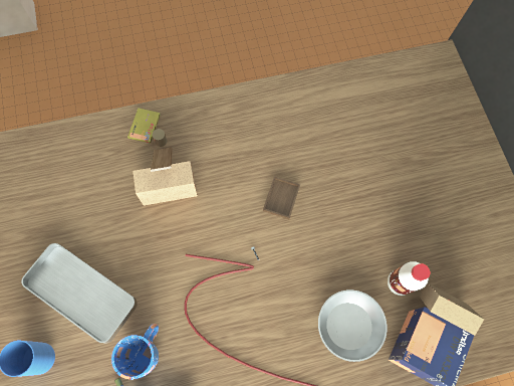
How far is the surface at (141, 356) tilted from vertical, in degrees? 90 degrees
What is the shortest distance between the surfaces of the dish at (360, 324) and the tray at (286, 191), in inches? 7 inches
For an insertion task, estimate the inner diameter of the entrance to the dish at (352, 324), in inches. 5 inches
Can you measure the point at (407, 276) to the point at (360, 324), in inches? 6 inches
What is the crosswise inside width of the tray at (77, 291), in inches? 4 inches
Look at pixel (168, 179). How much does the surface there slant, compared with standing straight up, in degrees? 90 degrees
